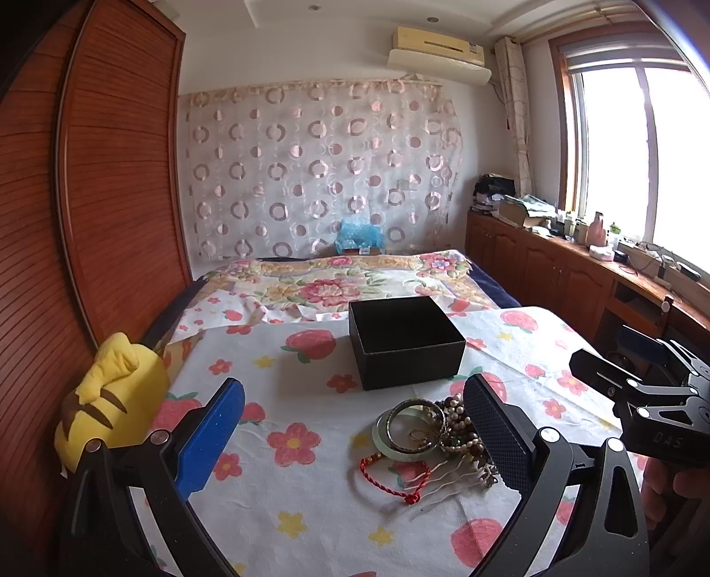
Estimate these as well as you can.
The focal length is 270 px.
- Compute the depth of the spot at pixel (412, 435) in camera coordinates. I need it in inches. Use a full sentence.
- In camera coordinates, the spot at pixel (412, 435) has a depth of 10.0 inches.
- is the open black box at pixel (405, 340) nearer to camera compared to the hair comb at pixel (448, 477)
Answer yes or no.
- no
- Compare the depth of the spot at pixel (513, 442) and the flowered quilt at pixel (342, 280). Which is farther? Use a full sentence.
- Of the spot at pixel (513, 442) and the flowered quilt at pixel (342, 280), the one farther from the camera is the flowered quilt at pixel (342, 280).
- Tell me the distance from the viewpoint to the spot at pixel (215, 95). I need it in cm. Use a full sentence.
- The spot at pixel (215, 95) has a depth from the camera of 148.5 centimetres.
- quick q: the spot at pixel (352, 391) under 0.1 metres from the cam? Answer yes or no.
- no
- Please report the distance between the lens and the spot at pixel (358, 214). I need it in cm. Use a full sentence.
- The spot at pixel (358, 214) appears at a camera distance of 213.6 centimetres.
